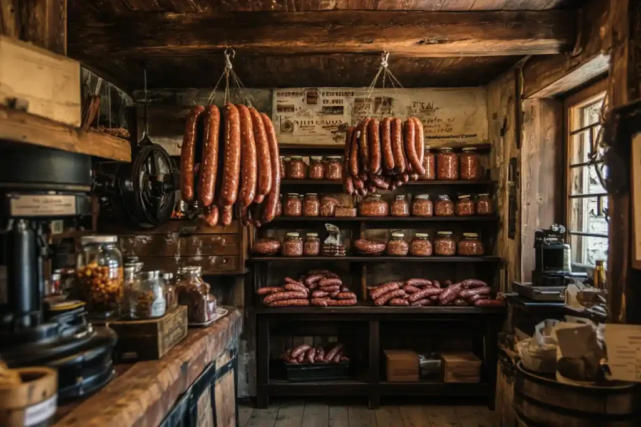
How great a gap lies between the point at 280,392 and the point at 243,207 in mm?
2097

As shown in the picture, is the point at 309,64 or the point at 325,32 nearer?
the point at 325,32

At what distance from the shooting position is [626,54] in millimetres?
2129

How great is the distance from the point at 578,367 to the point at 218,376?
5.05 ft

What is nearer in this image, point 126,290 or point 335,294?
point 126,290

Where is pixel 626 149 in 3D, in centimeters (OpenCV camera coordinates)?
(138, -29, 204)

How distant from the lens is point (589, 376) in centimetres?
168

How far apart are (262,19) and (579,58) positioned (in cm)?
189

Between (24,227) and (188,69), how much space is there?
101 inches

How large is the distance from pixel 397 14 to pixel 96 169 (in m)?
2.34

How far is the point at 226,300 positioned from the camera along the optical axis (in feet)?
13.0

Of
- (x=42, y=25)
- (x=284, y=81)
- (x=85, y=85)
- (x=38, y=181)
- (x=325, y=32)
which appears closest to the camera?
(x=38, y=181)

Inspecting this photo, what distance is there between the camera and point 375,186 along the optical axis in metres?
2.82

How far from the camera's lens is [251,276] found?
13.1ft

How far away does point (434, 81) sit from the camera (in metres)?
3.99

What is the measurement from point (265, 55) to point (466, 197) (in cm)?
213

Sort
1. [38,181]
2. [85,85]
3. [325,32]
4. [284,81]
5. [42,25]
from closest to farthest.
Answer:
[38,181] → [42,25] → [325,32] → [85,85] → [284,81]

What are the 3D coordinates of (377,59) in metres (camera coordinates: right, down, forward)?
(0.42, -1.14, 3.34)

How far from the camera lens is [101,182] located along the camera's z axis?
3.20m

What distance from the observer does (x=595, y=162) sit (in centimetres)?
246

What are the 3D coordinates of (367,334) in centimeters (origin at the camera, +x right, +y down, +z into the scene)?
(42, 109, 405)

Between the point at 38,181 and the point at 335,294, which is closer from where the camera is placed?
the point at 38,181

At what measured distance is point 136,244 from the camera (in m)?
3.71
